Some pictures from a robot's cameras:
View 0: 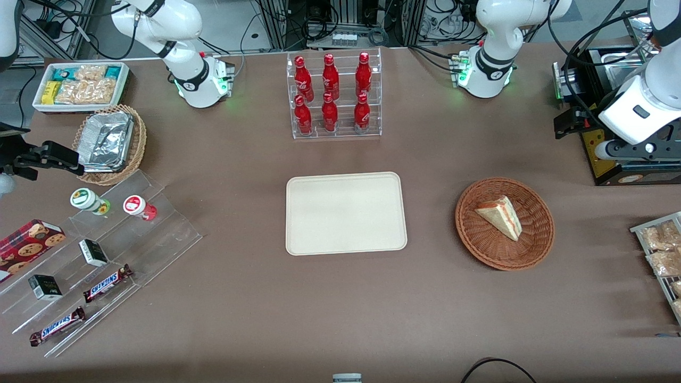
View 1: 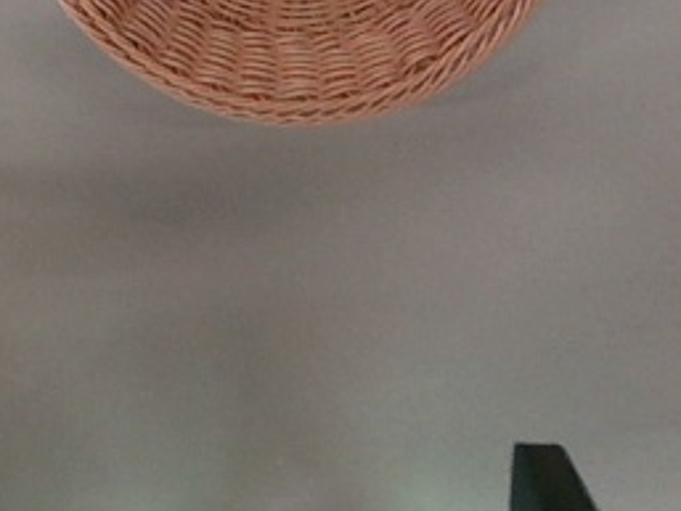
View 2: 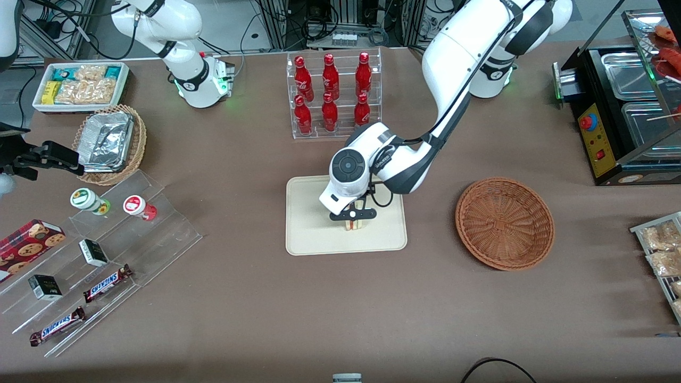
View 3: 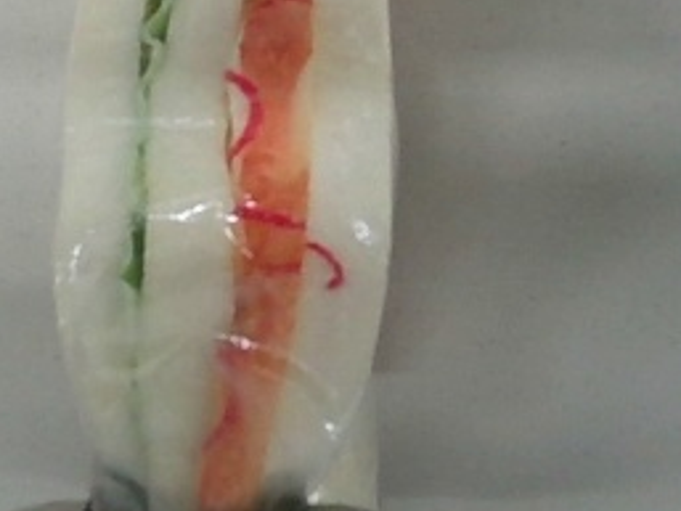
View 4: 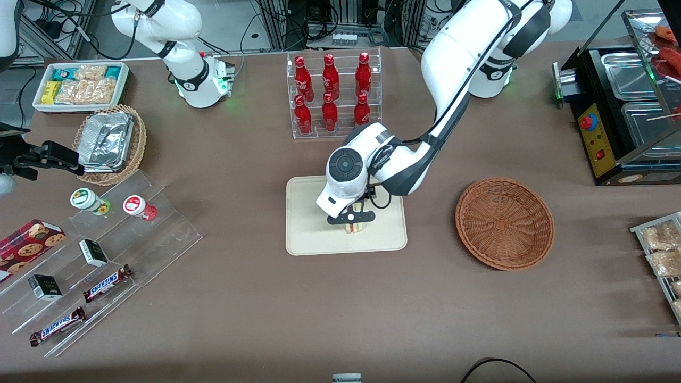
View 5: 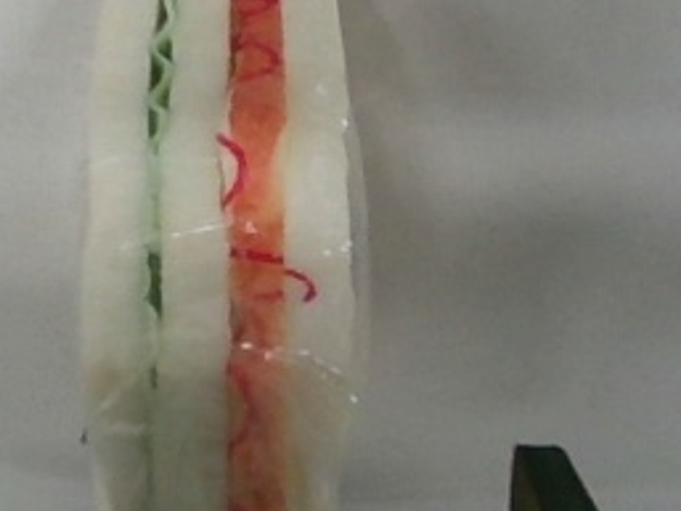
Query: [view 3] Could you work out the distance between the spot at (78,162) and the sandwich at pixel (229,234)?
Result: 0.024 metres.
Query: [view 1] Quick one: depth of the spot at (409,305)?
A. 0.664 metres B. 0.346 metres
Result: A.
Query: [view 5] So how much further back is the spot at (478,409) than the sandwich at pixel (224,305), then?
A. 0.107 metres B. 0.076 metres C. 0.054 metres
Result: A.
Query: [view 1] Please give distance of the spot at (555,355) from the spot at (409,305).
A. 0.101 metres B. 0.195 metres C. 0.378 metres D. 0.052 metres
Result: A.
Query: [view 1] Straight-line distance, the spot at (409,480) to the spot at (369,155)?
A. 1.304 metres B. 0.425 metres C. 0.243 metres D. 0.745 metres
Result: C.
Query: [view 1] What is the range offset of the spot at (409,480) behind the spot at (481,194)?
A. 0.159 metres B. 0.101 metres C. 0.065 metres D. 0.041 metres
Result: B.
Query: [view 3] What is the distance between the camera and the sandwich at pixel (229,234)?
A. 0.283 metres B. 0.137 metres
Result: B.
